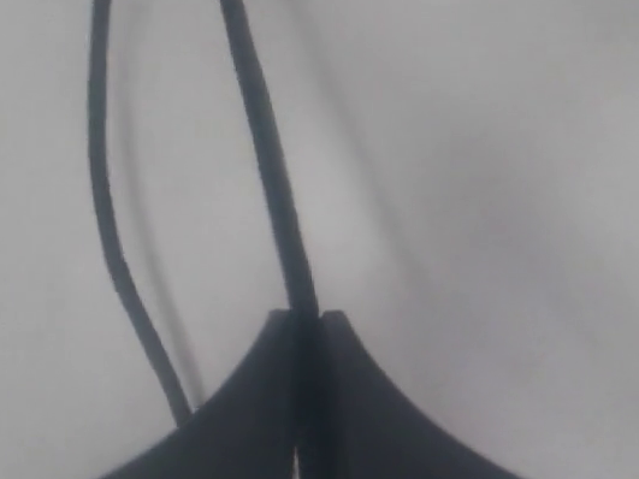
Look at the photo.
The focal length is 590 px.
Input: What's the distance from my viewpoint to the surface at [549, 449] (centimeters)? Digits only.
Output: 22.5
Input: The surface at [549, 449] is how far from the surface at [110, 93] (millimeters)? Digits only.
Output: 231
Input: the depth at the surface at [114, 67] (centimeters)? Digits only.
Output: 26.3
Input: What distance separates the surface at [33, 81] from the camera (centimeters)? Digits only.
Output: 27.2
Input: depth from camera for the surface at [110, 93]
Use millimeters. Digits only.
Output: 263
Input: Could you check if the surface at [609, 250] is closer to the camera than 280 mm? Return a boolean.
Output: true
